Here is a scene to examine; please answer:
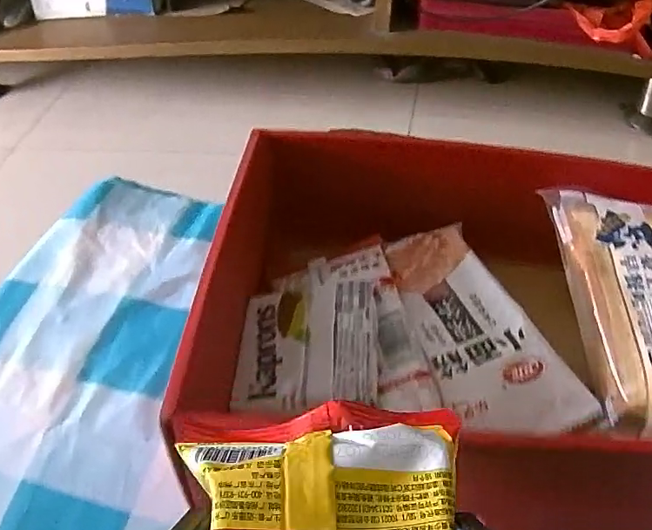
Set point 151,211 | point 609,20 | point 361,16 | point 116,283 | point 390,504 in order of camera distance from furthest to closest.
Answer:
point 361,16, point 609,20, point 151,211, point 116,283, point 390,504

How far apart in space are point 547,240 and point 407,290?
0.091 meters

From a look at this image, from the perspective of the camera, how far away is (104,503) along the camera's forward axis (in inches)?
9.49

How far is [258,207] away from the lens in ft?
1.034

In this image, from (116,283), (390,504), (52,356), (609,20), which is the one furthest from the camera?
(609,20)

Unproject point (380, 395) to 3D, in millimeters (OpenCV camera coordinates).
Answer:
(22, 51, 252)

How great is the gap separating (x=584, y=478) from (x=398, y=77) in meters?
0.840

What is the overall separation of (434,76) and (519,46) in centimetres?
18.2

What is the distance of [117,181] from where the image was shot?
1.334ft

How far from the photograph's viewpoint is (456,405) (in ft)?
0.829

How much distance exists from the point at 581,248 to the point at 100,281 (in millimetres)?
244

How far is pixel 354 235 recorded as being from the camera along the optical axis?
351 millimetres

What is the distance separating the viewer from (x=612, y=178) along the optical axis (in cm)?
31.8

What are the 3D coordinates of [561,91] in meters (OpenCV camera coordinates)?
(0.363, -0.282, 0.957)

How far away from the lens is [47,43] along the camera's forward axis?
0.908 m

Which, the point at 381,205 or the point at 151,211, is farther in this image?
the point at 151,211

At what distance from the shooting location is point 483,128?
883 millimetres

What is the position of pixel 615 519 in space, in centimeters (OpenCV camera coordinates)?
(10.7, 9.0, 20.9)

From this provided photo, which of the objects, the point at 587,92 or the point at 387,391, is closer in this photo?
the point at 387,391

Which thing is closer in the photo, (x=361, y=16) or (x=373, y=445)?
(x=373, y=445)

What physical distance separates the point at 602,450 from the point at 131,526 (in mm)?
178

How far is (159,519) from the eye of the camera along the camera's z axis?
23.6 cm

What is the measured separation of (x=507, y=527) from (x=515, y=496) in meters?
0.024
